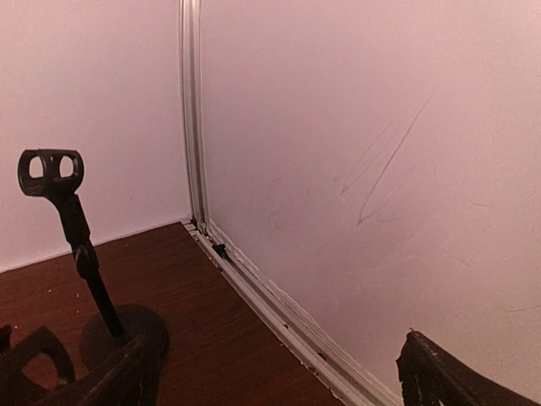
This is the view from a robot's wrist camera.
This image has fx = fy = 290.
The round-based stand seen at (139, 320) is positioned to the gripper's left.
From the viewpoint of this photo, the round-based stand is 0.299 m away.
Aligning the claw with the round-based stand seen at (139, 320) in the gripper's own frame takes 0.165 m left and 0.165 m down.
